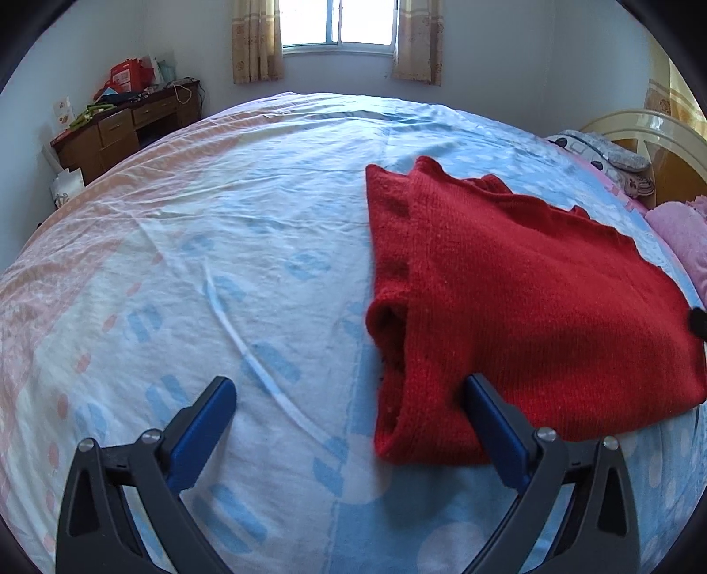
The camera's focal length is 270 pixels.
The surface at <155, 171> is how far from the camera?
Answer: About 272 mm
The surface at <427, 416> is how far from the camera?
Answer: About 89 mm
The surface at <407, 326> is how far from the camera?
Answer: About 106 mm
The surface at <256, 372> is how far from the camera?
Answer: About 114 mm
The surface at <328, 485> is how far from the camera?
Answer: About 83 mm
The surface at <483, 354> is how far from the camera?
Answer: About 105 mm
